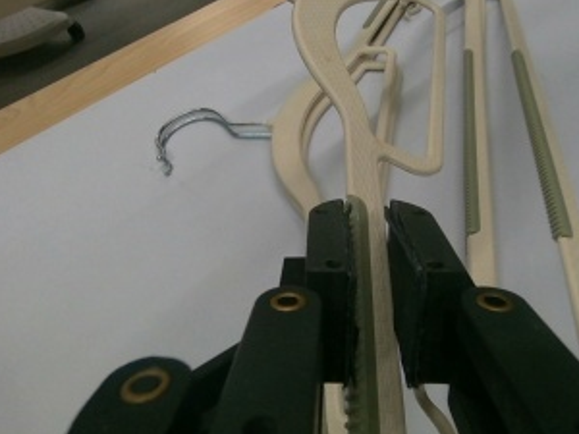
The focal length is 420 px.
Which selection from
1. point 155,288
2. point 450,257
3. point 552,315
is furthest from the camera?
point 155,288

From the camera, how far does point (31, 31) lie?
1536 mm

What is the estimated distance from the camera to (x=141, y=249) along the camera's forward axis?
242 millimetres

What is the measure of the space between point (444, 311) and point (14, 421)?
0.209 meters

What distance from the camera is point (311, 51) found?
0.151m

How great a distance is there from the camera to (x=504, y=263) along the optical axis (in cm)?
19.5

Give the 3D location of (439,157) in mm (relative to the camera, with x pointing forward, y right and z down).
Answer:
(230, 85, -34)

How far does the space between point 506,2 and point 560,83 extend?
3.93 inches

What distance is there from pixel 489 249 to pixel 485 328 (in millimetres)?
149

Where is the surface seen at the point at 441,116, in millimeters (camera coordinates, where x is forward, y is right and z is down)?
(252, 94, -62)

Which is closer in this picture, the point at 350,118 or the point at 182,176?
the point at 350,118

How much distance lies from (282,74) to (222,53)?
6.1 centimetres

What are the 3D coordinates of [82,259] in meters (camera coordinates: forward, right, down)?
(0.245, -0.116, 0.024)

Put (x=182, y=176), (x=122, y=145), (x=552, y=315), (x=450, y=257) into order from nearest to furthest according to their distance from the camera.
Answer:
(x=450, y=257), (x=552, y=315), (x=182, y=176), (x=122, y=145)

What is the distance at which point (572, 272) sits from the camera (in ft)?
0.607

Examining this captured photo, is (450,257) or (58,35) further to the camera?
(58,35)

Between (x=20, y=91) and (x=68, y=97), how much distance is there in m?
1.384

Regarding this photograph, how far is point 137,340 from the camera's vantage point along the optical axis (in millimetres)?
210

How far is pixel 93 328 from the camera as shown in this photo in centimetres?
21.8

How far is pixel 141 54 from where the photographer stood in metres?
0.398

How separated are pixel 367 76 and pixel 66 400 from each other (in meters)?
0.259

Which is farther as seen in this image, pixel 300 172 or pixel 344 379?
pixel 300 172

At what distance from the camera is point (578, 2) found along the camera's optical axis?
0.299 metres
